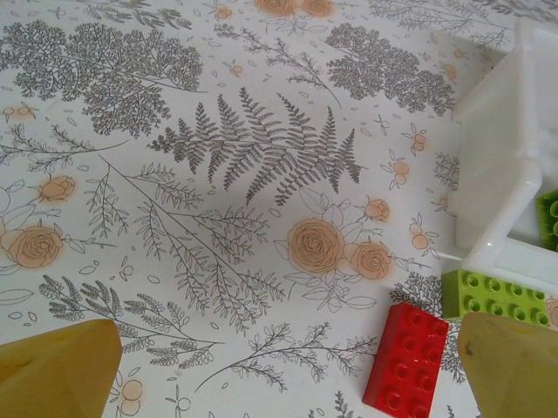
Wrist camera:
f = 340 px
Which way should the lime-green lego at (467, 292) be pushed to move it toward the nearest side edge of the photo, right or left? right
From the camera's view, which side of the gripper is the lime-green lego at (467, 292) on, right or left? right
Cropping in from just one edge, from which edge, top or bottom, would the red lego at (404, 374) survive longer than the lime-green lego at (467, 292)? top
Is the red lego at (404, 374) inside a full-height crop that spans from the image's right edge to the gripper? yes
